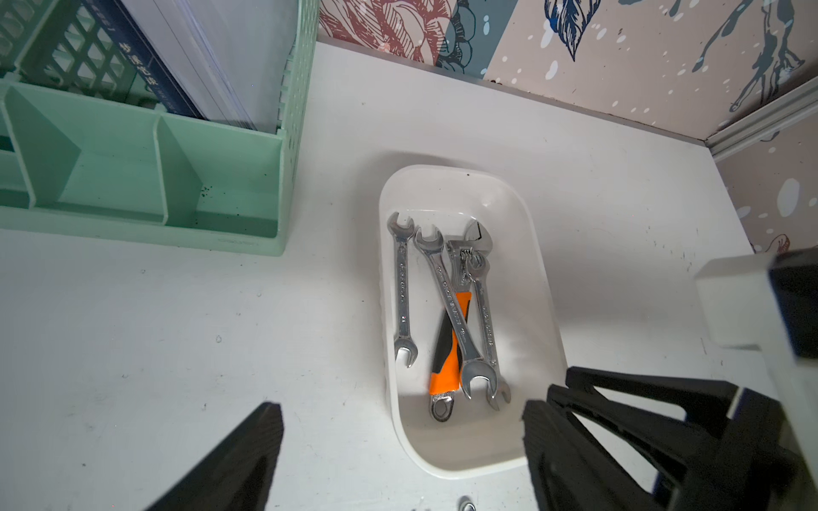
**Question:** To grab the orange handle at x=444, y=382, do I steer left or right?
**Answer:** right

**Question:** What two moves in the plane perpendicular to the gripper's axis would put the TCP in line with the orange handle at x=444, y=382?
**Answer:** right by 1.5in / down by 5.7in

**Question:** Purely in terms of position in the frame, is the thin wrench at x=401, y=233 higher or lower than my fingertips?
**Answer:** higher

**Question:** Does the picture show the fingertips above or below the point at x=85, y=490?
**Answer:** above

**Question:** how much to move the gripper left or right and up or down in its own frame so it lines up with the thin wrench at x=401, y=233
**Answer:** left by 0.1in / down by 1.7in

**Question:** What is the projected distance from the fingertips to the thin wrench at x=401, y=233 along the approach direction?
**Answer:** 9.4in

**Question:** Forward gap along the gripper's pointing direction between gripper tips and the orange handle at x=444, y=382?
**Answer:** 5.2in

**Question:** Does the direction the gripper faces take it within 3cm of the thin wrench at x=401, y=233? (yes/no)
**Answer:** no

